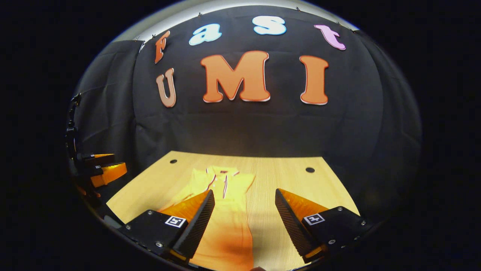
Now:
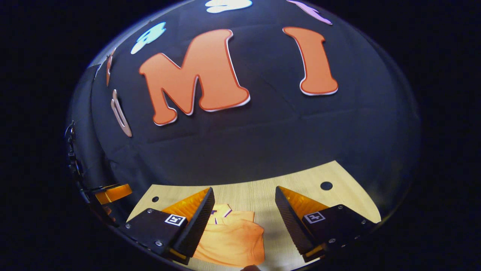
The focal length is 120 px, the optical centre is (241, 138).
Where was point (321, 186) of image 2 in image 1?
[306, 170]
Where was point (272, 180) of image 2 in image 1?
[272, 159]
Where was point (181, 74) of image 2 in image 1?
[232, 74]
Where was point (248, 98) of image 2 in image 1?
[268, 97]
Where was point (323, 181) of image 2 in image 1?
[308, 167]
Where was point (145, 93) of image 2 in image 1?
[201, 78]
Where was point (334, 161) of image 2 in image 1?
[321, 157]
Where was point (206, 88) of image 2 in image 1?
[246, 86]
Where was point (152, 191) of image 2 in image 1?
[170, 155]
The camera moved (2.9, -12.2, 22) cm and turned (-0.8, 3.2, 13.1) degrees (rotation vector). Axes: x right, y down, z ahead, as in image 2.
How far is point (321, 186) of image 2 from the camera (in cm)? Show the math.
Match in image 1: (306, 170)
Lens distortion: too large to triangulate
Depth by eye ≈ 36.1 cm
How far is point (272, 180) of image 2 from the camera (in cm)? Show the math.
Match in image 1: (272, 159)
Lens distortion: too large to triangulate
Depth by eye ≈ 49.8 cm
